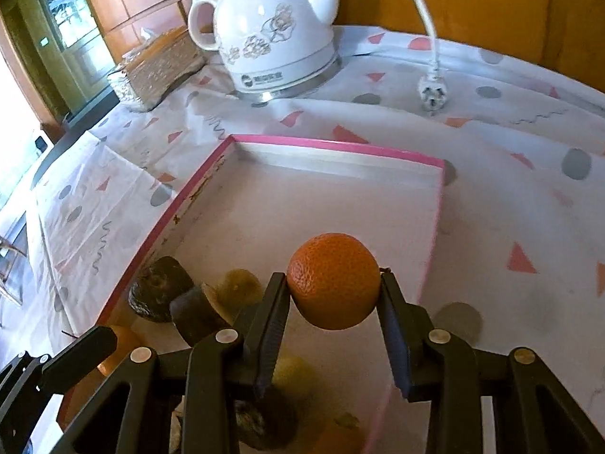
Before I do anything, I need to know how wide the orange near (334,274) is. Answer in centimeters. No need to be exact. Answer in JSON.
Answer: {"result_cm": 3}
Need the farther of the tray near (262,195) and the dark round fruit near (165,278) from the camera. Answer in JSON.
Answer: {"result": "tray"}
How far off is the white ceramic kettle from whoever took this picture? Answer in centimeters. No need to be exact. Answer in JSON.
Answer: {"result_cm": 27}
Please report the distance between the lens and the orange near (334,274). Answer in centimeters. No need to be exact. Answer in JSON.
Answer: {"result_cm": 10}
